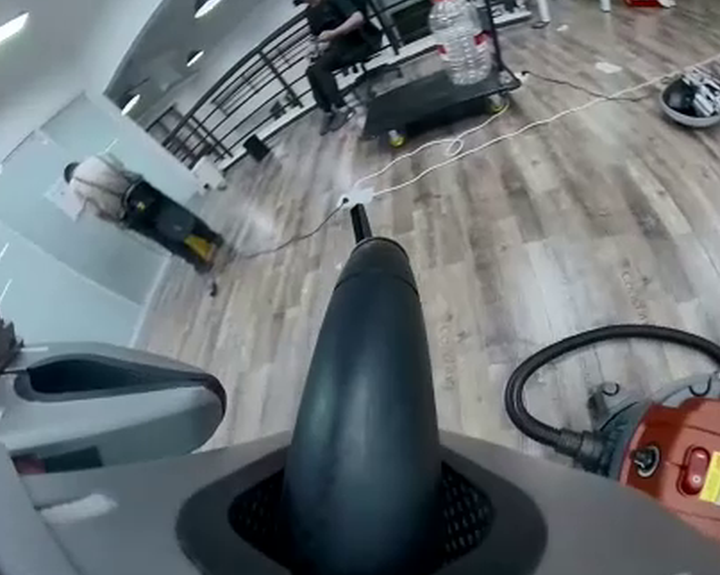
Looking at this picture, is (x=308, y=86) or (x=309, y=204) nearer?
(x=309, y=204)

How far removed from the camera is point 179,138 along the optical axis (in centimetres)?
352.6

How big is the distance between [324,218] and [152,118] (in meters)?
6.30

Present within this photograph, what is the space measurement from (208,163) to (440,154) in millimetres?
3499

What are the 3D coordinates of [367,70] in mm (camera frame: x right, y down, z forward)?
(54, -2208, 2335)

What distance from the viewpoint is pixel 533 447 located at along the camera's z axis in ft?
1.90

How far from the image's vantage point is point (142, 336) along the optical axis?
259.8 centimetres

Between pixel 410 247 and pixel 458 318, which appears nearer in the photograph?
pixel 458 318

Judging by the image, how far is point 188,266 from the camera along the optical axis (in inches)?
102.32

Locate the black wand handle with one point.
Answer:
(363, 365)

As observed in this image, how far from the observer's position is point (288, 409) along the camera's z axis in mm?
1072

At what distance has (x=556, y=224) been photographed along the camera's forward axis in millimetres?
829

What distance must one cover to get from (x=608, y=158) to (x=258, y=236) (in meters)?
2.13

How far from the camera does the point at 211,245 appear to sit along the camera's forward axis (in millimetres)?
2328

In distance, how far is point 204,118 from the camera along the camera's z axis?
3325 millimetres

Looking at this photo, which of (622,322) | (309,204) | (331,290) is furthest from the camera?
(309,204)

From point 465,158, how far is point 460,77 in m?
0.52

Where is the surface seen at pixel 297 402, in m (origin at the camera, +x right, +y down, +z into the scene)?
(-0.264, 0.480, 1.068)
